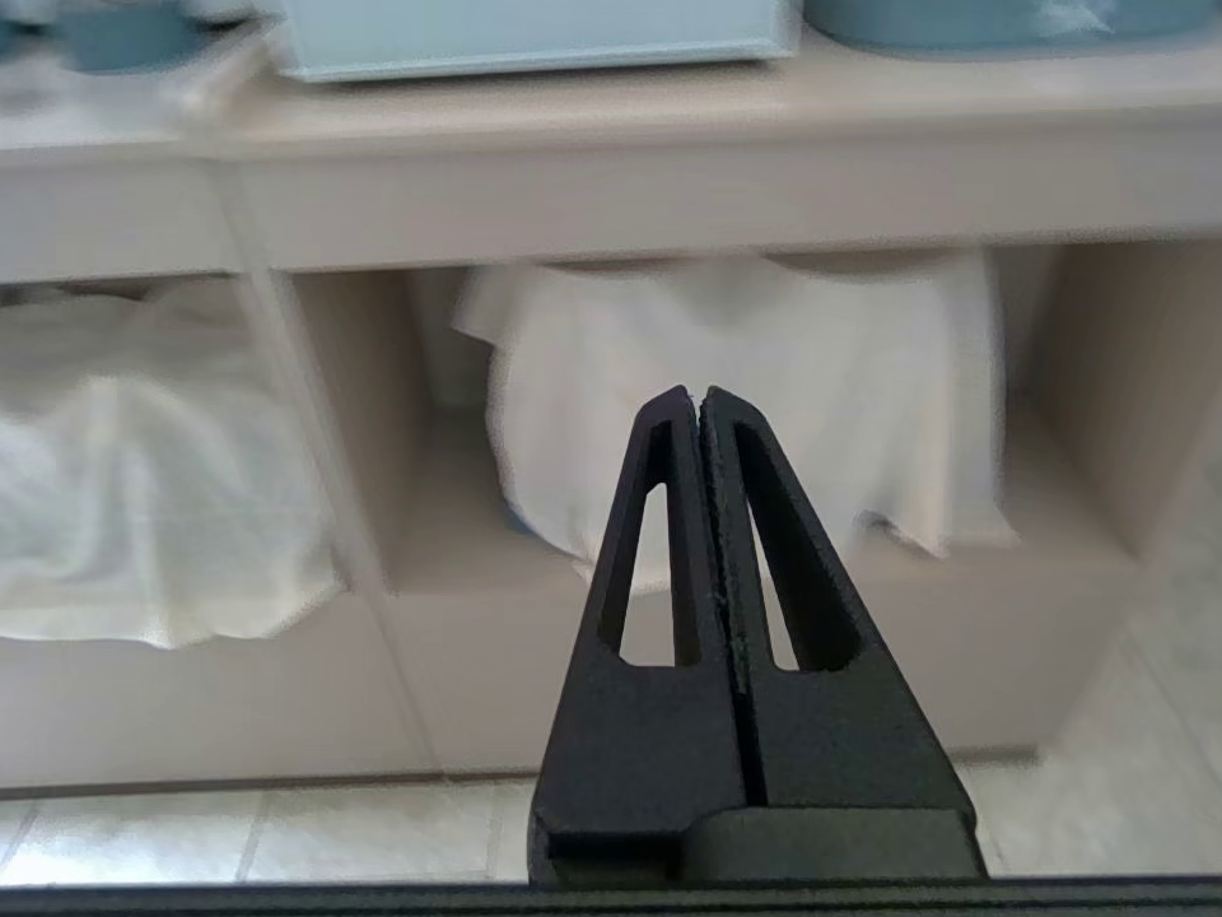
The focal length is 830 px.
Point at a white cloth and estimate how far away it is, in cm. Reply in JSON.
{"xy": [69, 498], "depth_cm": 87.8}
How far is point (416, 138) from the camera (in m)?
0.574
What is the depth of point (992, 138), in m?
0.586
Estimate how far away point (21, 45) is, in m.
0.799
